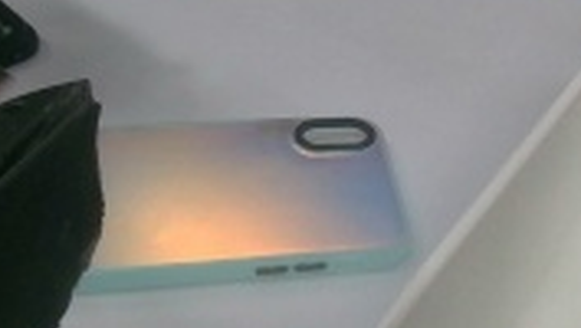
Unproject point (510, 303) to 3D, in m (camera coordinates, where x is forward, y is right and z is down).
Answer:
(0.220, 0.067, 0.042)

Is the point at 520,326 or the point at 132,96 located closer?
the point at 520,326

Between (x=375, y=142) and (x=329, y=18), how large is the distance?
10.1 centimetres

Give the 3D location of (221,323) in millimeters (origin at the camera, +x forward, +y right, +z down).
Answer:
(237, -22, 50)

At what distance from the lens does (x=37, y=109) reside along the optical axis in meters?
0.084

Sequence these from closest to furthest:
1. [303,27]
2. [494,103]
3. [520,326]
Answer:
[520,326]
[494,103]
[303,27]

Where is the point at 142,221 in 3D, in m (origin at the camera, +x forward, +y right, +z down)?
(0.262, -0.052, 0.020)

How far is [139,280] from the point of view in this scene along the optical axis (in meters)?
0.247

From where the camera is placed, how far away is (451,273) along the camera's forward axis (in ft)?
0.457

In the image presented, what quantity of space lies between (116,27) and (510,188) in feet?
0.860

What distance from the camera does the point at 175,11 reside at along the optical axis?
37.4 centimetres

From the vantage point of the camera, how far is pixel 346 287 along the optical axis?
9.71 inches

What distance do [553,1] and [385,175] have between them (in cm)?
17.6

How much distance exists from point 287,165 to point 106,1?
163 mm

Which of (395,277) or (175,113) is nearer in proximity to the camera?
(395,277)

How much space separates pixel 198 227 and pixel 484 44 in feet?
0.589

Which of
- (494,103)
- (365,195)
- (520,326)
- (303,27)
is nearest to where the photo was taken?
(520,326)

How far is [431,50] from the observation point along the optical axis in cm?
34.7

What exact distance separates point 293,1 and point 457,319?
0.254 meters

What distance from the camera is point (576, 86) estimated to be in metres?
0.170

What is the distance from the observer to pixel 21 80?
332mm

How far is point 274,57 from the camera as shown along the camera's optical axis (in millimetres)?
344

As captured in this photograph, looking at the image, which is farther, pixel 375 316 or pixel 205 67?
pixel 205 67
